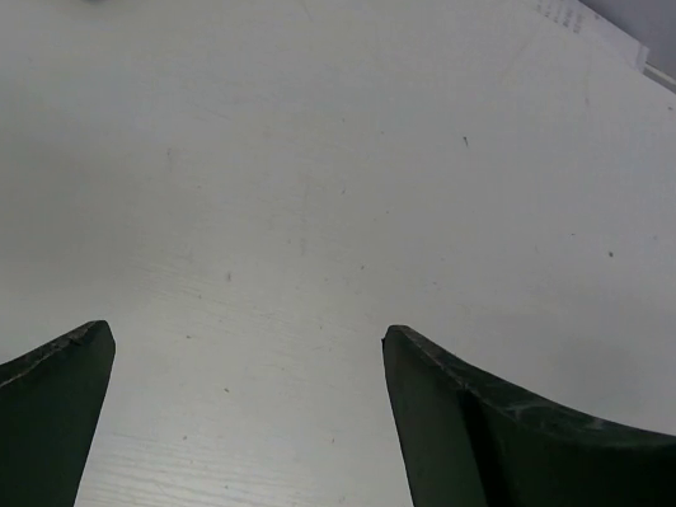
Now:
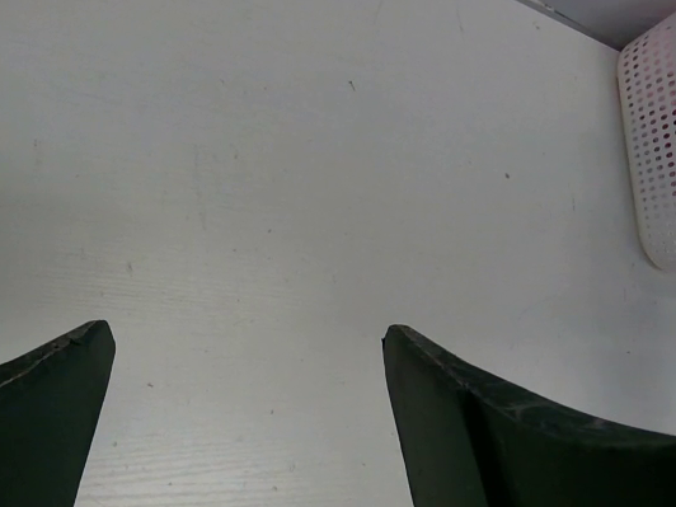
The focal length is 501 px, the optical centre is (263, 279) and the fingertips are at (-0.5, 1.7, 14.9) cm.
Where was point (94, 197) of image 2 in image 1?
[210, 208]
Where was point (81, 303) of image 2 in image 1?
[180, 302]
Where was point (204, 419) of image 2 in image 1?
[268, 433]
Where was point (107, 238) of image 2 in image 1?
[214, 247]
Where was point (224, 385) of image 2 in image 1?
[292, 405]
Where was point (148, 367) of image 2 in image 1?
[227, 373]
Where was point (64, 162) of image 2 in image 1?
[190, 172]
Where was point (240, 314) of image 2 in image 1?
[320, 341]
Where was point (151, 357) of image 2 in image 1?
[232, 365]
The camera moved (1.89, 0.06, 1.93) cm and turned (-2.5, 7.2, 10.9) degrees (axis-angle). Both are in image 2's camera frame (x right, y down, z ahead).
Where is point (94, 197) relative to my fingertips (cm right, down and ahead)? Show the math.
Match in image 1: (210, 208)
Lens distortion: small
With the camera's turn undone = (210, 208) rotated by (2.5, -7.2, -10.9) degrees = (130, 202)
Parallax in x = 130 - 94 = 36 px
Pixels from centre = 130 - 263 = -133 px
Depth = (focal length · move right - pixels from centre · move ahead) / parallax = (501 · 1.89 - (-133) · 1.93) / 36 = (946.89 - (-256.69)) / 36 = 1203.58 / 36 = 33.4 cm
Right of the camera = (x - centre x) · depth / focal length = (94 - 263) · 33.4 / 501 = -11.3 cm
Down from the camera = (y - centre y) · depth / focal length = (197 - 279) · 33.4 / 501 = -5.5 cm
Offset = (right, down, depth) - fingertips = (-11.3, -5.5, 33.4) - (-0.5, 1.7, 14.9) = (-10.8, -7.2, 18.5) cm
Would the fingertips close on that exact spot? no
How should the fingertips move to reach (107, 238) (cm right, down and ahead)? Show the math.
Match in image 1: (214, 247)
Lens distortion: small
With the camera's turn undone = (214, 247) rotated by (2.5, -7.2, -10.9) degrees = (142, 240)
Parallax in x = 142 - 107 = 35 px
Pixels from centre = 142 - 263 = -121 px
Depth = (focal length · move right - pixels from centre · move ahead) / parallax = (501 · 1.89 - (-121) · 1.93) / 35 = (946.89 - (-233.53)) / 35 = 1180.42 / 35 = 33.7 cm
Right of the camera = (x - centre x) · depth / focal length = (107 - 263) · 33.7 / 501 = -10.5 cm
Down from the camera = (y - centre y) · depth / focal length = (238 - 279) · 33.7 / 501 = -2.8 cm
Offset = (right, down, depth) - fingertips = (-10.5, -2.8, 33.7) - (-0.5, 1.7, 14.9) = (-10.0, -4.5, 18.8) cm
Would the fingertips close on that exact spot? no
